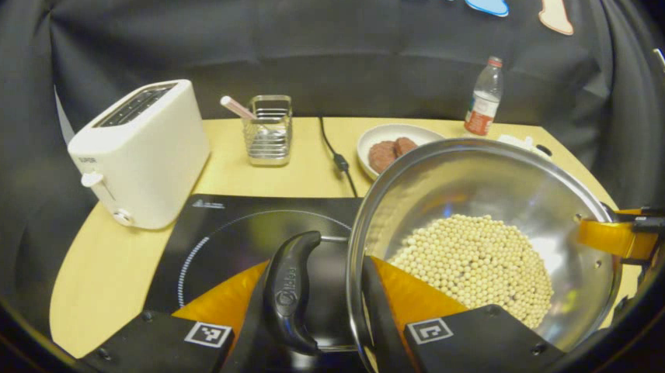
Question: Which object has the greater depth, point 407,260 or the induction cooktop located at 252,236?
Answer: the induction cooktop located at 252,236

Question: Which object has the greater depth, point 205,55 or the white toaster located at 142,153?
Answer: point 205,55

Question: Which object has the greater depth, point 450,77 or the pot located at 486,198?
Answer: point 450,77

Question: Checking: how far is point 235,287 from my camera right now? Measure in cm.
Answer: 11.7 cm

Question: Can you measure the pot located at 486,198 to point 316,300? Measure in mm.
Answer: 208 mm

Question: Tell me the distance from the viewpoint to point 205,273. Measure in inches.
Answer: 8.5 in

